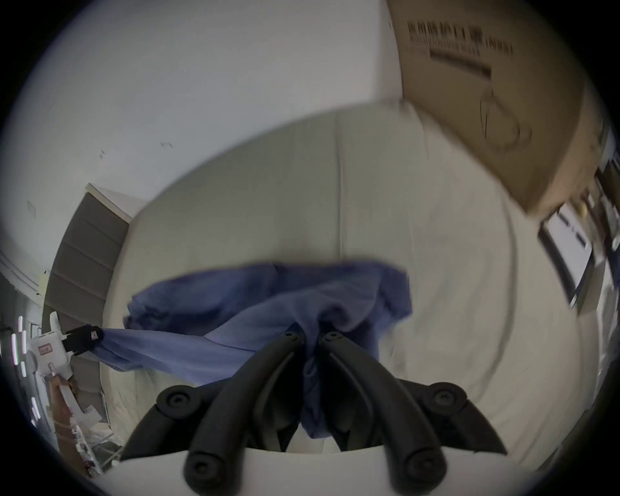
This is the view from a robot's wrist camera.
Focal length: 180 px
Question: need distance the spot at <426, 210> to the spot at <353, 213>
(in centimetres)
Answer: Just about 11.3 cm.

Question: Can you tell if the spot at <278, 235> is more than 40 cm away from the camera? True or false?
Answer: false

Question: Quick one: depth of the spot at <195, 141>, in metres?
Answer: Roughly 0.545 m.

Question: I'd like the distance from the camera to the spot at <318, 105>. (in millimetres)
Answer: It's roughly 527 mm from the lens.

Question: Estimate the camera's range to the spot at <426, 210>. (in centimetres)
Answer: 23.5 cm, roughly.

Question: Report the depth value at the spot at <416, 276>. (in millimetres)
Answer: Approximately 199 mm.

